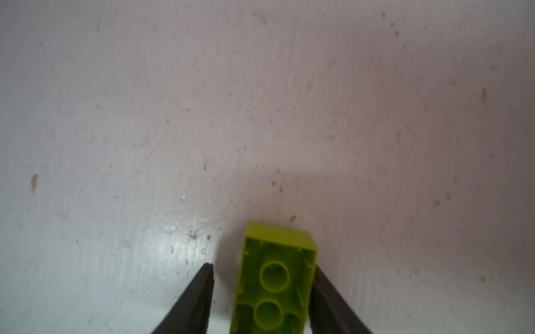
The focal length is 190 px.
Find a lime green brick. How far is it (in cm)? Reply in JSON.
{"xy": [277, 268], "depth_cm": 8.6}
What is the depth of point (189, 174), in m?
0.10
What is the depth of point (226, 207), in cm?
10.1
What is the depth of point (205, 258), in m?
0.10
